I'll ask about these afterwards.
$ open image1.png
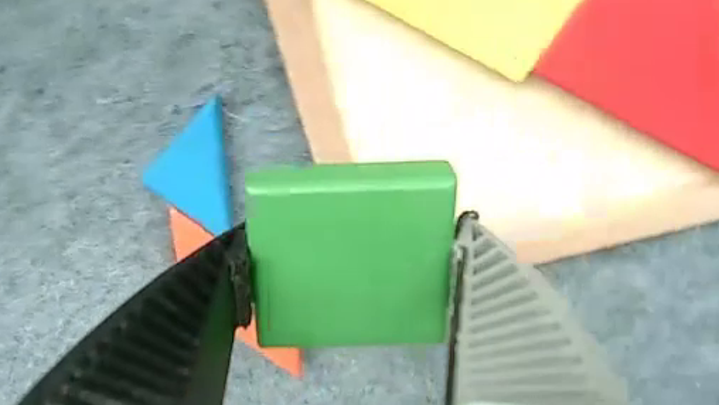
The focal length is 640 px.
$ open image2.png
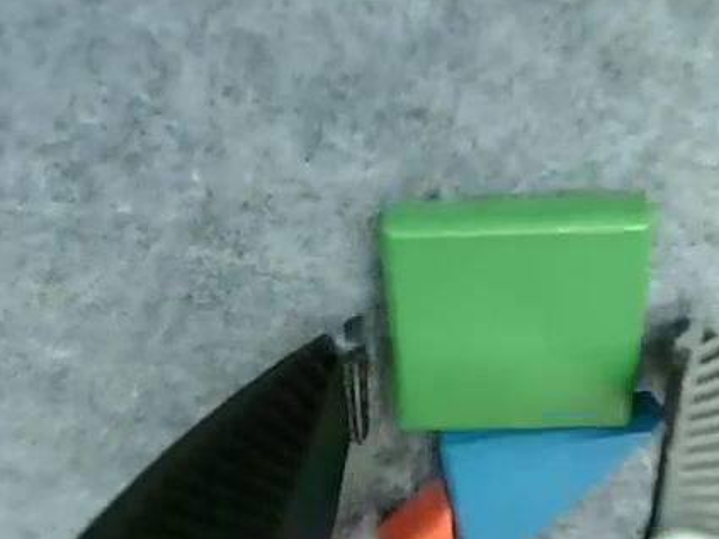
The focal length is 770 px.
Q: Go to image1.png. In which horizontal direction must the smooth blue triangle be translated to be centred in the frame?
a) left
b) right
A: b)
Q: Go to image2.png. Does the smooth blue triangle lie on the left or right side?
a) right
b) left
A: a)
